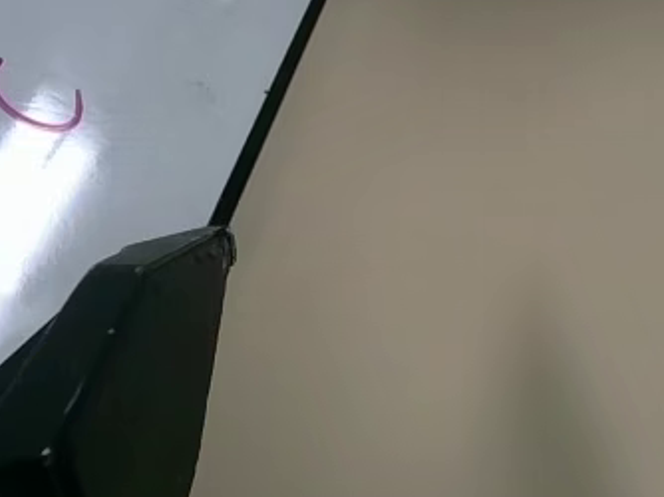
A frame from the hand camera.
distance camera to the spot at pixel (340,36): 0.26 metres
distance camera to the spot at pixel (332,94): 0.24 metres
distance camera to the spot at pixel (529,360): 0.17 metres
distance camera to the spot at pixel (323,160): 0.22 metres
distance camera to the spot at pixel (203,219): 0.19 metres
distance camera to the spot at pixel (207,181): 0.20 metres
